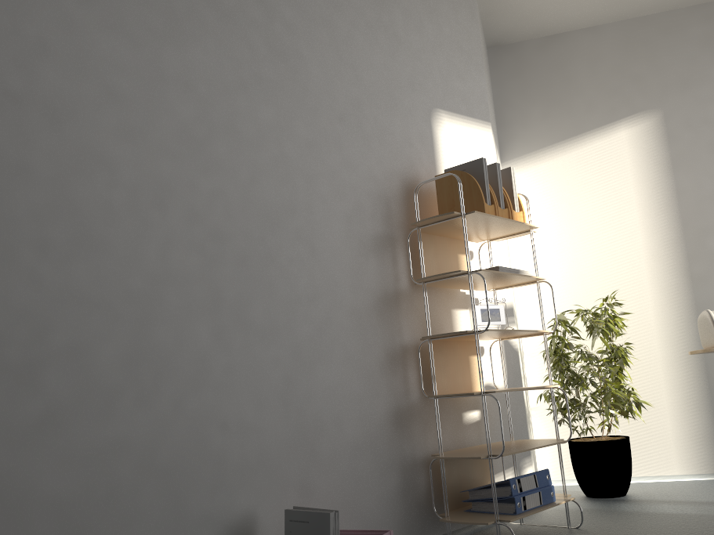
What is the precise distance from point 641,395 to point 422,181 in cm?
210

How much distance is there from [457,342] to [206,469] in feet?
4.74

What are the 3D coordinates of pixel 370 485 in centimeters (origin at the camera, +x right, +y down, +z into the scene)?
(5, 87, 275)

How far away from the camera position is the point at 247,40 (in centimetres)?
270

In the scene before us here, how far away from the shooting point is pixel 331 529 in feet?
6.96

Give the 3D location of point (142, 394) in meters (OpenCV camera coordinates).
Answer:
(-0.65, 0.39, 2.10)

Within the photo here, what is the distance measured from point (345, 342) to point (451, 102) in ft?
5.33

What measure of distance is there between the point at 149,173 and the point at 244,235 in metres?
0.41

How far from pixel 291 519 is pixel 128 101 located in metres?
1.46

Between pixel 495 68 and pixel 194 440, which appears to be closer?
pixel 194 440

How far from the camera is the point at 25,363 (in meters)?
1.86

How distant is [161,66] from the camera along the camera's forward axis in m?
2.37

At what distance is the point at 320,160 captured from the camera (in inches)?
114

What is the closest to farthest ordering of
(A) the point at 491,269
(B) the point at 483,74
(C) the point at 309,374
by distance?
(C) the point at 309,374
(A) the point at 491,269
(B) the point at 483,74

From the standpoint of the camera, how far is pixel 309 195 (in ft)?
9.18

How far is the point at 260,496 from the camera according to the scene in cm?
235

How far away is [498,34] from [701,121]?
1431 mm

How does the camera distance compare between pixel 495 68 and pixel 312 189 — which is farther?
pixel 495 68

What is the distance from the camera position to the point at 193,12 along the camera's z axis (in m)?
2.52

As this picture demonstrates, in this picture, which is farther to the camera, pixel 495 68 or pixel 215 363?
pixel 495 68

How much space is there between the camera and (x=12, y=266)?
1.88m

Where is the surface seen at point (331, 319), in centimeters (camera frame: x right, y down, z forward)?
(-10, 21, 276)

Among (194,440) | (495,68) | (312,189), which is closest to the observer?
(194,440)
